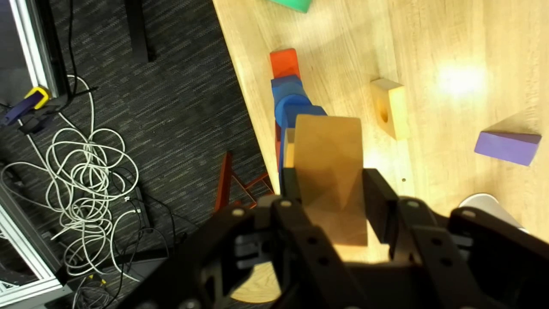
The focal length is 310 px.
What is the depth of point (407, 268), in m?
0.094
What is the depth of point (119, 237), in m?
1.652
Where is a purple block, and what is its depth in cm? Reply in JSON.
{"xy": [511, 147], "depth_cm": 49.5}
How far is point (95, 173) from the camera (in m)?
1.529
